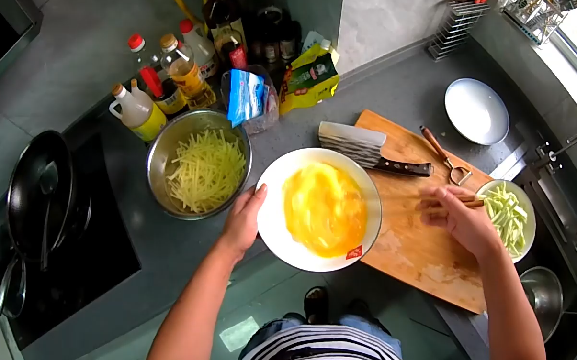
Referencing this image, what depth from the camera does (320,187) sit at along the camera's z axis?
484 millimetres

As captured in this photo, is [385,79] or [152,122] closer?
[152,122]

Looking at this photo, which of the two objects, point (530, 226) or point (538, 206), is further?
point (538, 206)

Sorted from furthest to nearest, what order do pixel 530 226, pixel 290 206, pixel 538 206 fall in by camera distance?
pixel 538 206, pixel 530 226, pixel 290 206

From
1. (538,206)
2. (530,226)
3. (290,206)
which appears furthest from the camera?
(538,206)

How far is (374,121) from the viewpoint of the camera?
0.665 metres

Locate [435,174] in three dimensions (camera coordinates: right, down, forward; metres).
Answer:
(0.338, -0.011, 0.622)

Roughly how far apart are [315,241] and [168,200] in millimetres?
349

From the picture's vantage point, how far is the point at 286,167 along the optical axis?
1.607 ft

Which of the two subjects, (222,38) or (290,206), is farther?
(222,38)

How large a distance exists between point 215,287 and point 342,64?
1.805 feet

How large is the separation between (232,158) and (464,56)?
2.428 ft

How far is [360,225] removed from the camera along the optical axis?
0.469 m

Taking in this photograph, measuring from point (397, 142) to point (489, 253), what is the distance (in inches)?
14.66

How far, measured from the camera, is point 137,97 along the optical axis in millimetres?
575

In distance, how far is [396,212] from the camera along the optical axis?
60.9cm

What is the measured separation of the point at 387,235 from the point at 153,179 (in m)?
0.514

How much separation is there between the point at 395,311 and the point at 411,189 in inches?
33.07

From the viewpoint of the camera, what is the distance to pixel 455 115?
2.113 ft

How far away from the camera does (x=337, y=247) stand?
455 millimetres

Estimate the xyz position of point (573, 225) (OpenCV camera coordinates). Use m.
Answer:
(0.833, 0.148, 0.557)

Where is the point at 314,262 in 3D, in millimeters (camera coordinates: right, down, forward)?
(38, 125, 436)

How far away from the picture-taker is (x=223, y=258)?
39.8 centimetres
